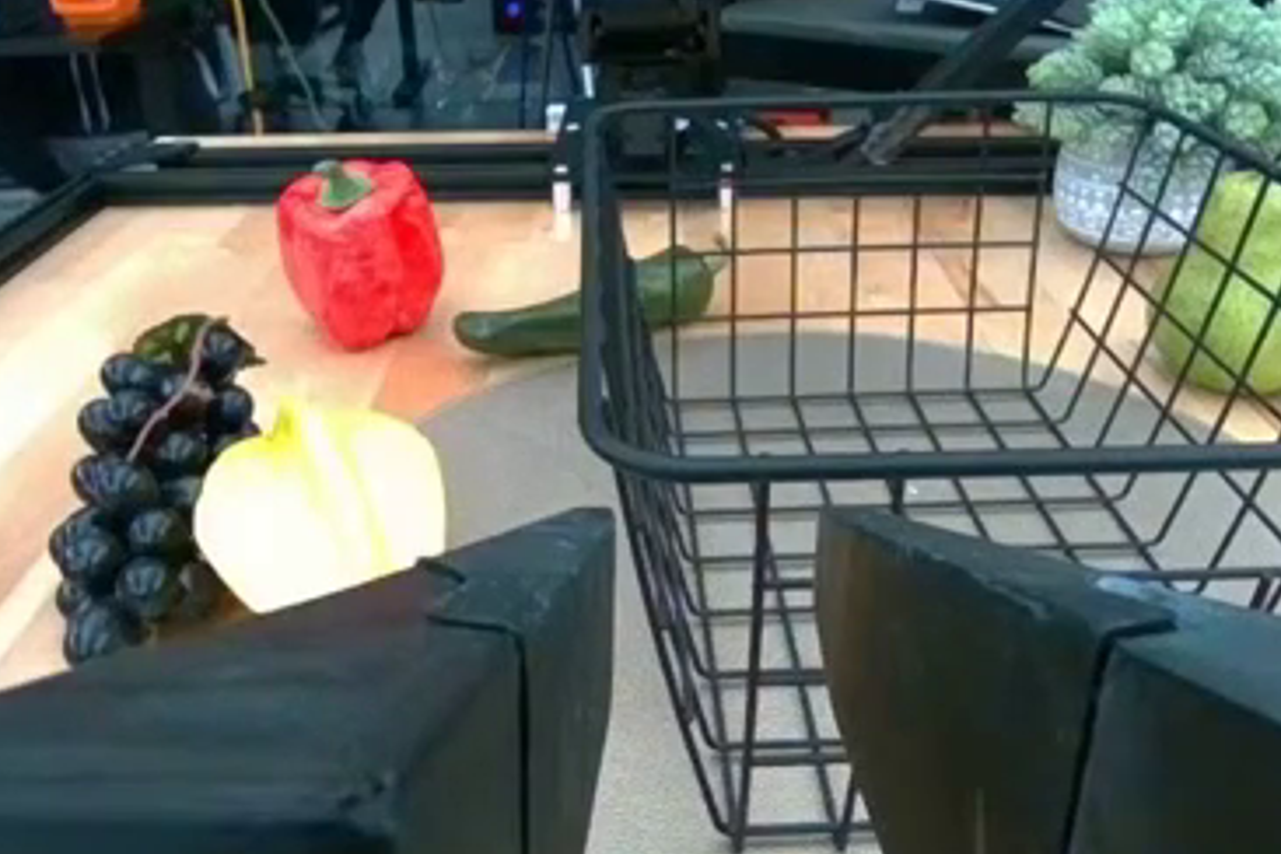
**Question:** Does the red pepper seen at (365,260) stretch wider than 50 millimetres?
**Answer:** Yes

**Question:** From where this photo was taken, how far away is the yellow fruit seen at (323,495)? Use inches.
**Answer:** 12.9 inches or so.

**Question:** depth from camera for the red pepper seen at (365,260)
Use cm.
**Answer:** Close to 53.5 centimetres.

